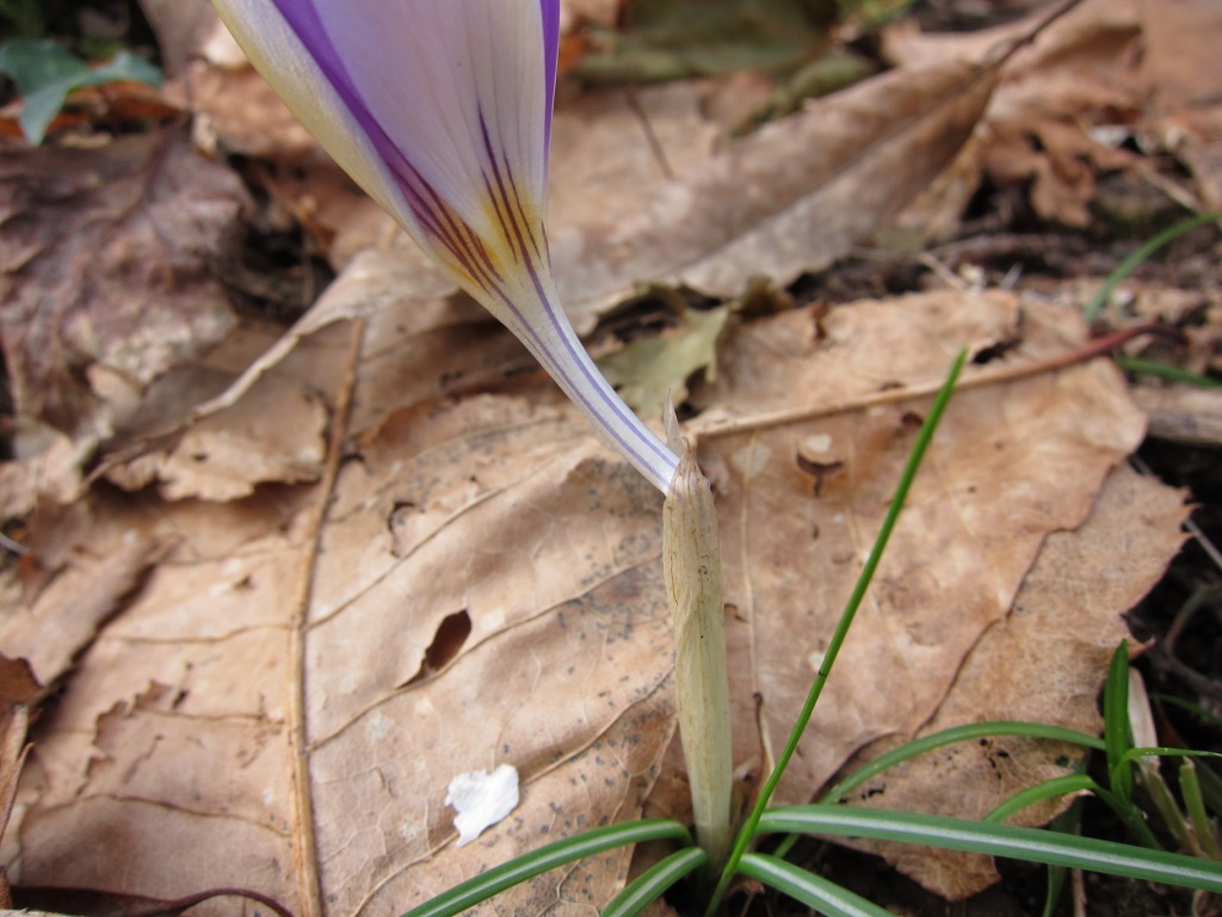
[request] How far would I have to move to get from the green grass blade at <958, 737> to the white petal fragment on ground at <481, 800> in a straight line in centimetres? Use a full sentence.
[reply] The estimated distance from the white petal fragment on ground at <481, 800> to the green grass blade at <958, 737> is 4.7 cm.
[request] Depth reading at the white petal fragment on ground in centimetres? Use a full sentence.
[reply] Relative to the camera, the white petal fragment on ground sits at a depth of 11.8 cm.
